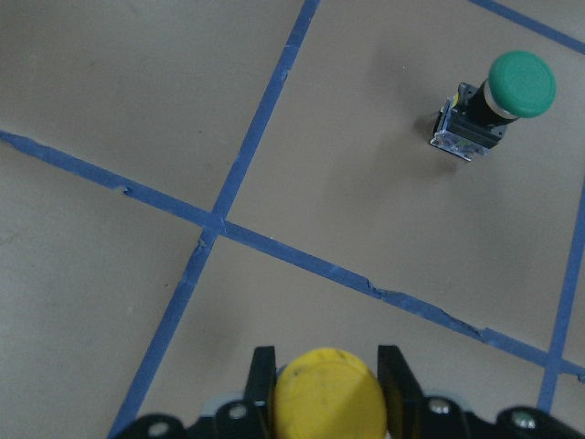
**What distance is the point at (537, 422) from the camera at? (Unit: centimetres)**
Approximately 10.1 centimetres.

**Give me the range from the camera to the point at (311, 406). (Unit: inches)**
5.3 inches or so.

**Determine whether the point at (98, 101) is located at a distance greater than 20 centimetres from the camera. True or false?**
true

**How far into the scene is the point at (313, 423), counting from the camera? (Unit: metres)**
The depth is 0.132 metres.

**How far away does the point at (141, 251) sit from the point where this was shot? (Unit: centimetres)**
25.8 centimetres, roughly.

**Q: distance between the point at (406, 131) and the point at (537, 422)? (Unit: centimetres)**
It comes to 22.3 centimetres.

